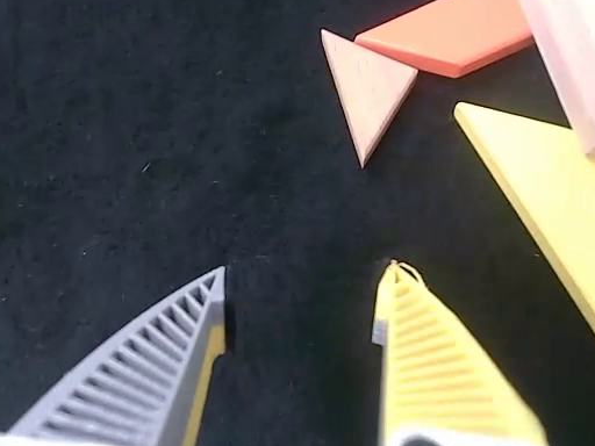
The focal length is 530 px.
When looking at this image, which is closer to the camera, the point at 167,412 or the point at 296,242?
the point at 167,412

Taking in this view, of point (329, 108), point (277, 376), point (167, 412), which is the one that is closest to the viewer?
point (167, 412)

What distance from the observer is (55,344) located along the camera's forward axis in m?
0.158

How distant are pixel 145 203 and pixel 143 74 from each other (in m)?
0.049

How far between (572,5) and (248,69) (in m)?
0.101

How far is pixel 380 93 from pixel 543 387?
91 millimetres

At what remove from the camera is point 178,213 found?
0.166 m

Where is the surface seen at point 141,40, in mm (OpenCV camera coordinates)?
(-57, -67, 187)

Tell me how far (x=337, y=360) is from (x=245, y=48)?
0.108 m

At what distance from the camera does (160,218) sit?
166 millimetres

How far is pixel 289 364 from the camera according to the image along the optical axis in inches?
5.90

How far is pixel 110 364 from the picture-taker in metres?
0.093

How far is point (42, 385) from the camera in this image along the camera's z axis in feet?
0.510

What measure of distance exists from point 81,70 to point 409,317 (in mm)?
146

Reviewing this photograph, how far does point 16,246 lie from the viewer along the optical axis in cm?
16.9

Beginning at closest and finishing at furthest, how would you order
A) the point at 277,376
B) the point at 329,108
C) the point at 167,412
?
1. the point at 167,412
2. the point at 277,376
3. the point at 329,108

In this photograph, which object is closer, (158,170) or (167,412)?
(167,412)

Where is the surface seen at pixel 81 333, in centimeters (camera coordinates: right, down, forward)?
(-6.6, 3.4, 15.8)

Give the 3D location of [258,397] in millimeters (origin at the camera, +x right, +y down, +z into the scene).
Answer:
(-11, 48, 148)

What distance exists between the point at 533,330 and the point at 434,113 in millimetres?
68

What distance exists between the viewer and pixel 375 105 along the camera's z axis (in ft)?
0.532

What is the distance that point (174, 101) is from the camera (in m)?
0.178

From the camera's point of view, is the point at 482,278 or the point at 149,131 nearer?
the point at 482,278
